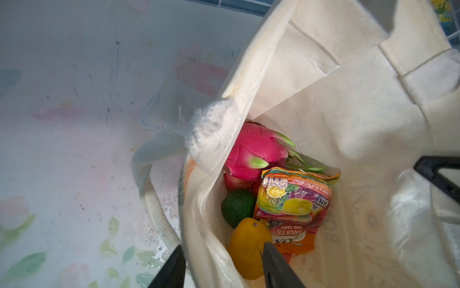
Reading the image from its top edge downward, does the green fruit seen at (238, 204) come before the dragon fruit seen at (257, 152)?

No.

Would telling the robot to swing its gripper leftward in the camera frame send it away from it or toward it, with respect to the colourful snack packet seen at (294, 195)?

Away from it.

